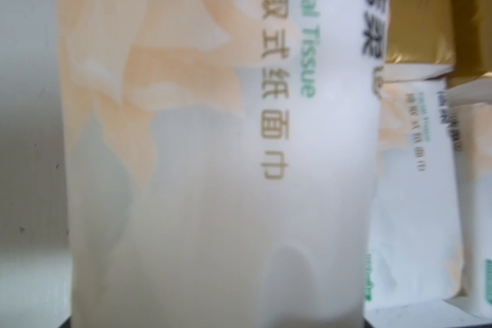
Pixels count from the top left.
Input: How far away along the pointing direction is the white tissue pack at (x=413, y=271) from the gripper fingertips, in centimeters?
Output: 3.7 centimeters
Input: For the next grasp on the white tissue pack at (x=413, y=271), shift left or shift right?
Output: right
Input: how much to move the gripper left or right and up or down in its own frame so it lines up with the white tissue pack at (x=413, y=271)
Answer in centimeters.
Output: 12.1 centimeters to the right, then 3.6 centimeters down
